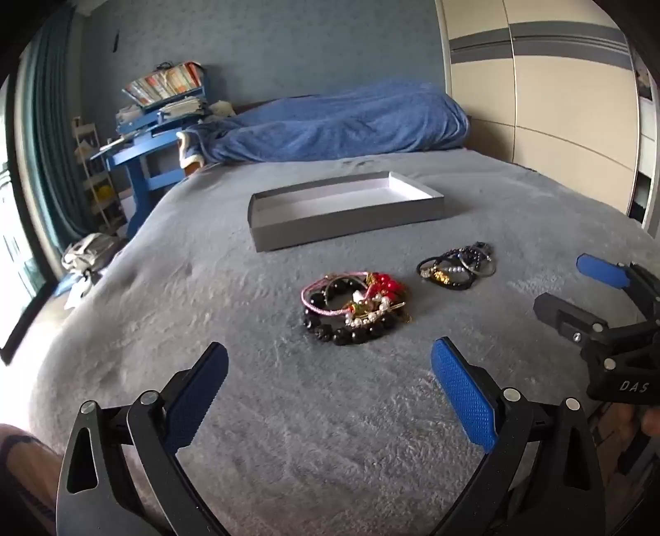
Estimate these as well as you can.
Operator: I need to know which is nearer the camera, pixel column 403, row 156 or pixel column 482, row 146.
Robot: Pixel column 403, row 156
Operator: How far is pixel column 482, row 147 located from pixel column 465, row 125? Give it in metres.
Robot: 0.78 metres
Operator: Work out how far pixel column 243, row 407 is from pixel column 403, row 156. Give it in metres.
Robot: 0.99 metres
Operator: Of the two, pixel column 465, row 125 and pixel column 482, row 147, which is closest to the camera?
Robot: Pixel column 465, row 125
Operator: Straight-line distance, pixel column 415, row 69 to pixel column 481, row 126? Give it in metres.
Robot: 0.72 metres
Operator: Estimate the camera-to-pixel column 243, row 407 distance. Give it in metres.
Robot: 0.15 metres
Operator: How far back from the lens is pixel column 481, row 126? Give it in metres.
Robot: 1.42 metres
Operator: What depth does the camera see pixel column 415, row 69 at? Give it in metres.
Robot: 1.49 metres
